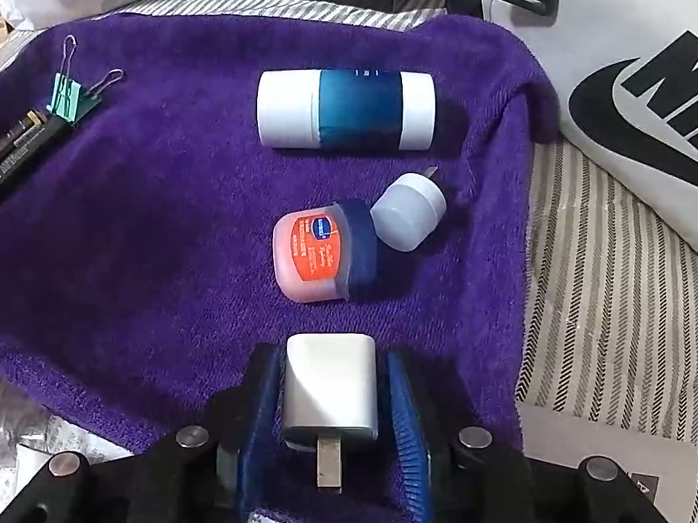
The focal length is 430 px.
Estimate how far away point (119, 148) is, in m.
0.20
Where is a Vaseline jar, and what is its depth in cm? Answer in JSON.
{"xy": [319, 247], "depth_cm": 14.3}
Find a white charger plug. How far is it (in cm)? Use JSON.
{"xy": [328, 390], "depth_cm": 10.8}
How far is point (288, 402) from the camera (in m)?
0.11
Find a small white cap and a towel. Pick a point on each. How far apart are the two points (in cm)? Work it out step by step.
Small white cap: at (409, 213), depth ~ 15.0 cm
Towel: at (158, 274), depth ~ 16.2 cm
Offset across the image ~ 10.1 cm
Depth offset = 16.2 - 15.0 = 1.2 cm
Total distance = sqrt(offset across the image**2 + depth offset**2) = sqrt(10.1**2 + 1.2**2) = 10.2 cm
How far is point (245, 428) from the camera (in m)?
0.08
